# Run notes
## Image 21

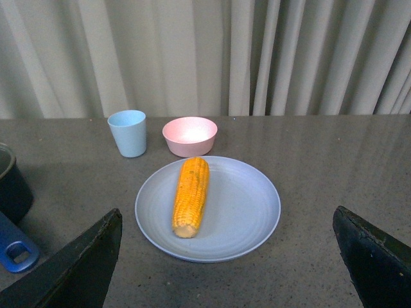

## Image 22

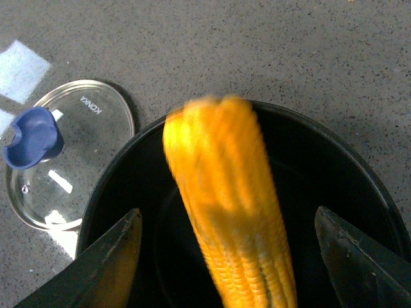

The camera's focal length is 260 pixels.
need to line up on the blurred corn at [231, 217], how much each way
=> Translate 5 millimeters to the right and 18 millimeters down.
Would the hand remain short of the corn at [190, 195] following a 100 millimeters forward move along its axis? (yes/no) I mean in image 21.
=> Yes.
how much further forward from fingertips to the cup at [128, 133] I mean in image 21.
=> 387 millimeters in the pointing direction.
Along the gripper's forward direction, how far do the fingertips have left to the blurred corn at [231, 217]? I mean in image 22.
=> That'd be 17 millimeters.
